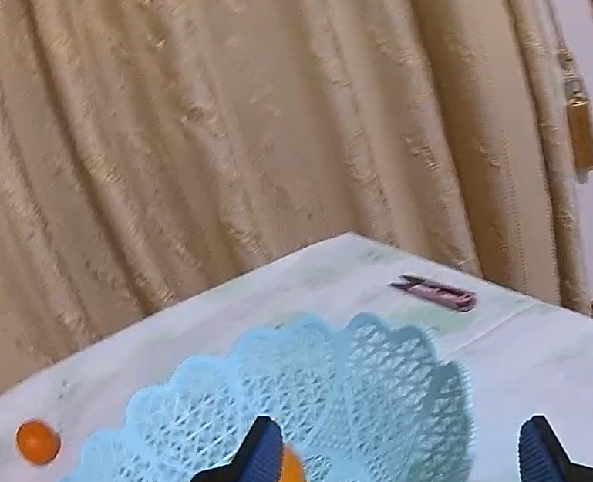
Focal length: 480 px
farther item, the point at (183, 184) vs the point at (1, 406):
the point at (183, 184)
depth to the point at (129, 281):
770 mm
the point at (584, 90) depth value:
1015 mm
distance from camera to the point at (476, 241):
887 mm
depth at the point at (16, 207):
582 mm
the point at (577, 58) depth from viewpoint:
1037 mm
